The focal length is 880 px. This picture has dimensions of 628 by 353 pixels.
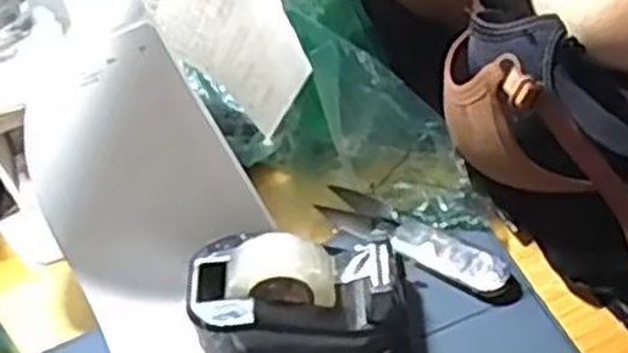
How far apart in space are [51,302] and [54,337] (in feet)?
0.078

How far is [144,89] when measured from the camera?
1.351 ft

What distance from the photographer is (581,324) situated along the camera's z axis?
1.422 ft

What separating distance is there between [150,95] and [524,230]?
0.206 meters

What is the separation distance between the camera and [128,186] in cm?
43.9

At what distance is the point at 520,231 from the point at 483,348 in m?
0.082

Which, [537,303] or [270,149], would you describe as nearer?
[537,303]

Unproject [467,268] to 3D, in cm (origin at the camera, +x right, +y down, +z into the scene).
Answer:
(7.8, 4.7, 44.0)

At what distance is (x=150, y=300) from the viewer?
457 millimetres

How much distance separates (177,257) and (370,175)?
12.2 cm

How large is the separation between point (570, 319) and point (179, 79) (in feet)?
0.740

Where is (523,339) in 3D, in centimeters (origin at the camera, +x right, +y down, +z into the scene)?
(10.1, 7.9, 41.4)

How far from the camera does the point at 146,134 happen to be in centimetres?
42.4

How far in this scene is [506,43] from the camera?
16.47 inches

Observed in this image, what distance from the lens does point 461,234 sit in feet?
1.497

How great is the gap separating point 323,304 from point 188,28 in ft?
0.539

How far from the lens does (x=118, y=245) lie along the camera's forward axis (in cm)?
45.1

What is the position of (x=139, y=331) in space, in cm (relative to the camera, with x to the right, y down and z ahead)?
(-8.6, 7.8, 44.5)

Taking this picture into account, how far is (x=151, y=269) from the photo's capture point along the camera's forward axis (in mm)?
455
